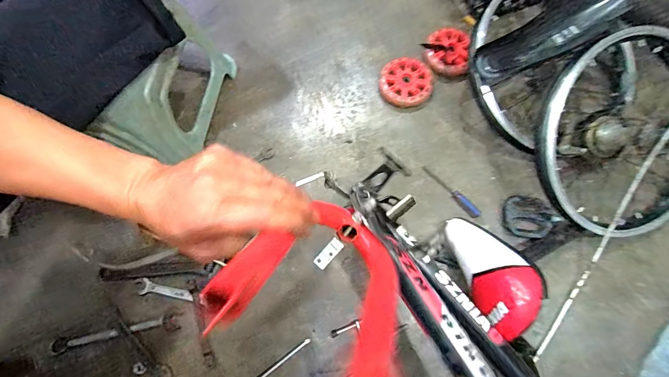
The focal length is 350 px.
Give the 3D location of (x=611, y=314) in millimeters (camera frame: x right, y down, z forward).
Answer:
(439, 199, 548)

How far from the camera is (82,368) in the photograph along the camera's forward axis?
55.5cm

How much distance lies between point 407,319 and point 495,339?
5.66 inches

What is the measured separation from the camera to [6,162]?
263 mm

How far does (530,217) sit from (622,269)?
0.539ft

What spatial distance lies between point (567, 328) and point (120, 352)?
28.32 inches

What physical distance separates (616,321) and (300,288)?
1.653 feet

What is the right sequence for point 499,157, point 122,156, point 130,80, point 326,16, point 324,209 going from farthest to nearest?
1. point 326,16
2. point 499,157
3. point 130,80
4. point 324,209
5. point 122,156

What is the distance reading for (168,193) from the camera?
283 mm

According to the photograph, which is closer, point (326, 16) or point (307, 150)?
point (307, 150)

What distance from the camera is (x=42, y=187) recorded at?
0.914 feet

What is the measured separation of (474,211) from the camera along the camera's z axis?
598mm

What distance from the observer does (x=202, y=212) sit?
261 millimetres

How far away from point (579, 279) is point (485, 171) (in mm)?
227

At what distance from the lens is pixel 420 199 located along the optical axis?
0.625m

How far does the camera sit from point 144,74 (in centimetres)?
46.3

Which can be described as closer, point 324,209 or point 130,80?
point 324,209

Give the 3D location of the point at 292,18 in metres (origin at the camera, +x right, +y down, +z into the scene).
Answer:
(-0.089, -0.357, 0.729)

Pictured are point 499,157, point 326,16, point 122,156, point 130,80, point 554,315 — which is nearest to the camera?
point 122,156

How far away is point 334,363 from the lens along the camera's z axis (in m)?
0.551

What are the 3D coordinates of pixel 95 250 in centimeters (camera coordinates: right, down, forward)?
(-41.9, 10.9, 60.7)

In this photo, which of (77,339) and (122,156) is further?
(77,339)

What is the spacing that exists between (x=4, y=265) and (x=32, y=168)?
1.633 feet
